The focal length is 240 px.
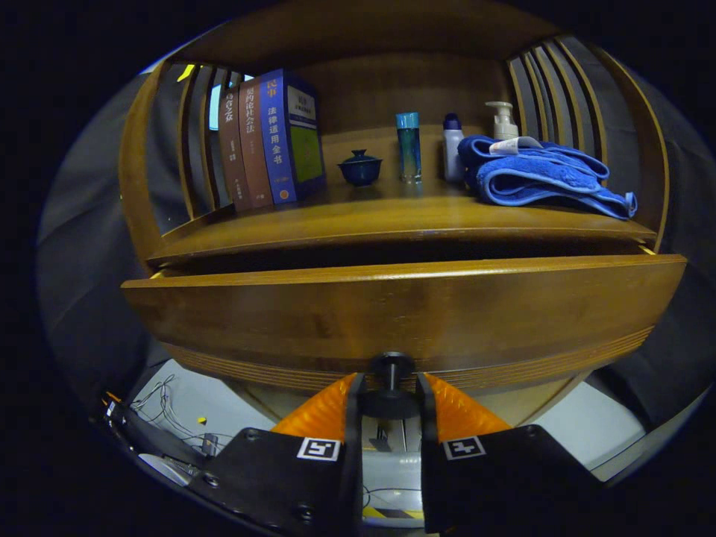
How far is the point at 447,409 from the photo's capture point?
8.5 cm

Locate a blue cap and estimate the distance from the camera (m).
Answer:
(452, 121), 0.302 m

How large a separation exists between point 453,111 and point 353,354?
1.684 feet

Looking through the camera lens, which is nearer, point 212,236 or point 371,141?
point 212,236

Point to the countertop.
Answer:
(387, 220)

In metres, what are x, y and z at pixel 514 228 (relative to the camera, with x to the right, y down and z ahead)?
(0.091, -0.029, 0.122)

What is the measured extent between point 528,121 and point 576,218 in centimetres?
34.3

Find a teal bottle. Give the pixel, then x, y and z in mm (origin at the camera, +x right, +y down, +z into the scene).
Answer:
[409,147], at (75, -227, 345)

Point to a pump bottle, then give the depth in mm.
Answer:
(504, 118), 285 mm

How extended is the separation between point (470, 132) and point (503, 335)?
1.550 feet

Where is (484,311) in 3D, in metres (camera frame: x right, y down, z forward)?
(0.061, 0.024, 0.105)

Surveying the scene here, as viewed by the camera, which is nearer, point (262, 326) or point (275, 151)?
point (262, 326)

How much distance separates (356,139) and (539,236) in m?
0.44

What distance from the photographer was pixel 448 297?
104 mm

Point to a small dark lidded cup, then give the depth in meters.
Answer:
(359,168), 0.343 meters

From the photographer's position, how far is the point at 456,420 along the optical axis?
0.247 ft

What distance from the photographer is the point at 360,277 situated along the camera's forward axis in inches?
4.20

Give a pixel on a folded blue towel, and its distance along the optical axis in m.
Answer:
(544, 175), 0.144 m

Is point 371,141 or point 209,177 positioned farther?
point 371,141

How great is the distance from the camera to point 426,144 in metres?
0.41

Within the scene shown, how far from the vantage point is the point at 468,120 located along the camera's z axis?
367 millimetres

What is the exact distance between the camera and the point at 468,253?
13.3 cm

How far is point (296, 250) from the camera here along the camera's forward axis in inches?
5.93
